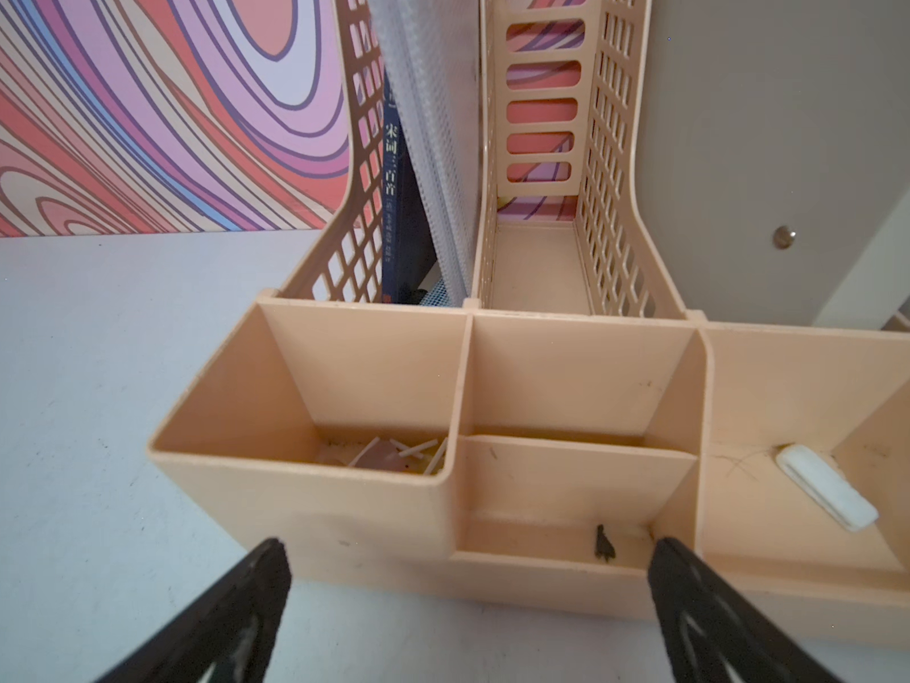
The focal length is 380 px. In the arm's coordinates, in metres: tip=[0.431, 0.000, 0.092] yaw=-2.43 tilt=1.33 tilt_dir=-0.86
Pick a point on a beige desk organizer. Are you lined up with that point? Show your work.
Beige desk organizer: at (360, 502)
Going straight down, the gripper lands at: (473, 651)
Offset right in the picture ≈ -0.033 m
Offset up in the picture ≈ 0.014 m
Picture right, in the arm's axes = (cos(yaw), sin(yaw)) = (cos(-2.43), sin(-2.43)) = (-0.757, -0.653)
Picture up, in the arm's axes = (-sin(yaw), cos(yaw)) = (0.653, -0.757)
Move = offset right · picture right + offset up · picture up = -0.033 · (-0.757, -0.653) + 0.014 · (0.653, -0.757) = (0.034, 0.011) m
Goal = tip + move = (0.431, 0.000) + (0.034, 0.011) = (0.465, 0.011) m
Distance to move = √(0.034² + 0.011²) = 0.036 m
Lined up (within 0.02 m)? 0.036 ≥ 0.02, so no
